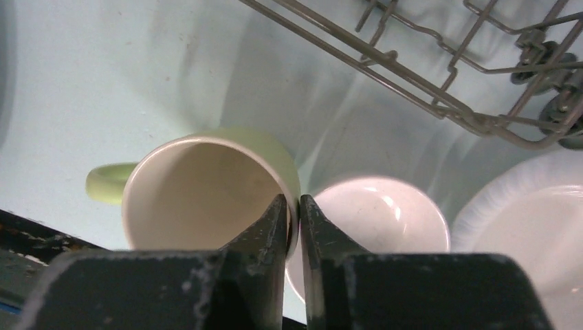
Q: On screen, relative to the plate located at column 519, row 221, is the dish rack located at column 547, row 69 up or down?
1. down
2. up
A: 2. up
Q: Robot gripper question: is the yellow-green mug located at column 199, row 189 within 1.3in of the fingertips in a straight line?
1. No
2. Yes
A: 1. No
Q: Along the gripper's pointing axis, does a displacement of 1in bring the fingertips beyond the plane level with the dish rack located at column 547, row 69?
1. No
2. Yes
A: 1. No
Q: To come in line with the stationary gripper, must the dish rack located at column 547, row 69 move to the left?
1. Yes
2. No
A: 1. Yes
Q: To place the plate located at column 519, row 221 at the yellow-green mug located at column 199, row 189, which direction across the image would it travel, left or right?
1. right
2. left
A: 2. left
